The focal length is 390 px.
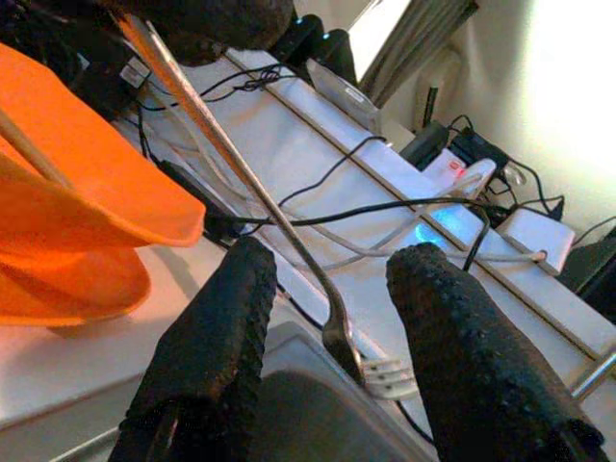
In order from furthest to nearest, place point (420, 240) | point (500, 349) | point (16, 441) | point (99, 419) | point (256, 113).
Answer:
point (256, 113) > point (420, 240) > point (99, 419) > point (16, 441) > point (500, 349)

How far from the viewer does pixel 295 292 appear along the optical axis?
0.512 metres

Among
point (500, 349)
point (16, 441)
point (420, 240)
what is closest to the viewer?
point (500, 349)

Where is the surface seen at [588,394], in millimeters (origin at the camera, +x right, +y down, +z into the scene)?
(283, 169, 388)

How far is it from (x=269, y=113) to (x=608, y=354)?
0.504m

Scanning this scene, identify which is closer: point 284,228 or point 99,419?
point 284,228

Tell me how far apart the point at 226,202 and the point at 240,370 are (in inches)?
19.80

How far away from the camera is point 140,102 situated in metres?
0.596

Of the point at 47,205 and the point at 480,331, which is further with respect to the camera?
the point at 47,205

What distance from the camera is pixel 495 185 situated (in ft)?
1.810

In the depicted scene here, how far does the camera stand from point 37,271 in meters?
0.184

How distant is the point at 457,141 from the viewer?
555 mm

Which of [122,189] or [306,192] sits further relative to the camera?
[306,192]

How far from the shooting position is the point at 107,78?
534 millimetres

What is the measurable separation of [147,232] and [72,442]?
81 millimetres

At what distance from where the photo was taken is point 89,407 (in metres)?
0.154

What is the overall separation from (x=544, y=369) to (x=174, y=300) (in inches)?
10.67

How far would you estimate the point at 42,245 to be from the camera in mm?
170

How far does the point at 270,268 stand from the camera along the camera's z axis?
0.317 feet

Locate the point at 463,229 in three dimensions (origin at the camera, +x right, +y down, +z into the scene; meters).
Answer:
(0.188, 0.004, 0.468)

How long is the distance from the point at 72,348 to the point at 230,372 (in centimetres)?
16.0

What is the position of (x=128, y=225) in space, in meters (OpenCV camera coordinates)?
(-0.069, 0.000, 0.148)
